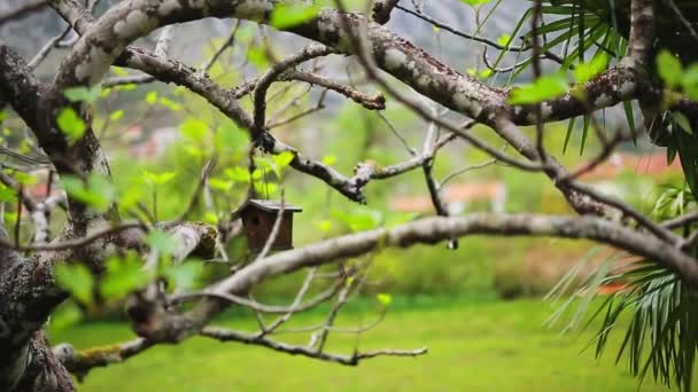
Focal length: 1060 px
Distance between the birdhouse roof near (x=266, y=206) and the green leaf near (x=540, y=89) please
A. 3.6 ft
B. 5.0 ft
A.
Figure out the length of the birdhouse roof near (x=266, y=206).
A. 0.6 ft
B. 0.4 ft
A.
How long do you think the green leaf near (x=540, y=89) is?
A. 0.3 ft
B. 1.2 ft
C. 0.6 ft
A.
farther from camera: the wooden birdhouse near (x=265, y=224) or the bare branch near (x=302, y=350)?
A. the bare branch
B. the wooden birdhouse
A.
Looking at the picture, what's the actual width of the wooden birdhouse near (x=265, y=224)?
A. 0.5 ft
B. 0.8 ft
A.
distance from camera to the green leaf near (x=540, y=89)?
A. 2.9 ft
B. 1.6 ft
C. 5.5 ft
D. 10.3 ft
C.
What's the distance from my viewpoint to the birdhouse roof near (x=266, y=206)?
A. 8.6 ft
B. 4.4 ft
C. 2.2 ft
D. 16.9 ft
A.
